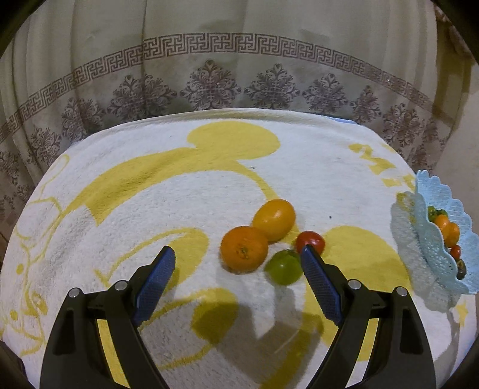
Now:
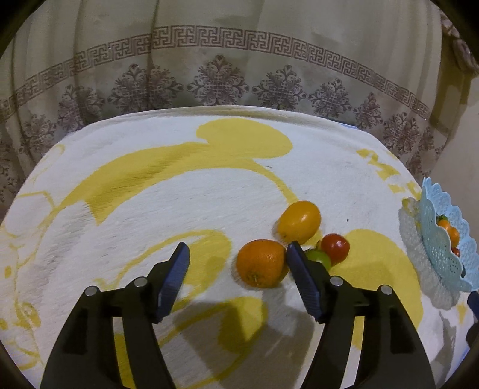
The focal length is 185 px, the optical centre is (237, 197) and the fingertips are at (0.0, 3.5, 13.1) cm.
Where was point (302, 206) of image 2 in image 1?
[275, 203]
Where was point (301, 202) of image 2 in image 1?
[276, 200]
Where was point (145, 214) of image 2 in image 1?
[137, 215]
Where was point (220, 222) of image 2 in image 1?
[202, 220]
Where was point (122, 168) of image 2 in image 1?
[119, 175]
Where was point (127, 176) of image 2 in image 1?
[122, 181]
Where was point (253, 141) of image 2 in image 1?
[240, 143]
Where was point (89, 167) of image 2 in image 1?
[91, 174]
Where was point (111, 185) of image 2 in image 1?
[109, 190]
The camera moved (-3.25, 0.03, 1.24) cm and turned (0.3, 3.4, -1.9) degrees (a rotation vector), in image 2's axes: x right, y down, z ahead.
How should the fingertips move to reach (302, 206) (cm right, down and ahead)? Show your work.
Match in image 1: (275, 203)
Lens distortion: small
With the camera's turn undone = (275, 203) rotated by (-0.3, -3.4, 1.9) degrees = (263, 205)
Disparity in x = 263 - 302 = -39 px
Pixels from centre = 263 - 237 = 26 px
Depth = (focal length · move right - pixels from centre · move ahead) / disparity = (185 · (-3.25) - 26 · 1.24) / (-39) = (-601.25 - 32.24) / (-39) = -633.49 / (-39) = 16.2 cm
Right of the camera ≈ 5.9 cm
Down from the camera ≈ 0.8 cm
From the fingertips = (right, down, depth) - fingertips = (5.9, 0.8, 16.2) - (0.0, 3.5, 13.1) = (5.9, -2.7, 3.1) cm
If I closed now, would that point be between the fingertips? no
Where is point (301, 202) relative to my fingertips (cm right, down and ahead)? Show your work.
Match in image 1: (276, 200)
Lens distortion: too large to triangulate
Estimated depth ≈ 16.0 cm
Right of the camera ≈ 5.8 cm
Down from the camera ≈ 0.5 cm
From the fingertips = (right, down, depth) - fingertips = (5.8, 0.5, 16.0) - (0.0, 3.5, 13.1) = (5.8, -3.0, 2.9) cm
If I closed now, would that point be between the fingertips? no
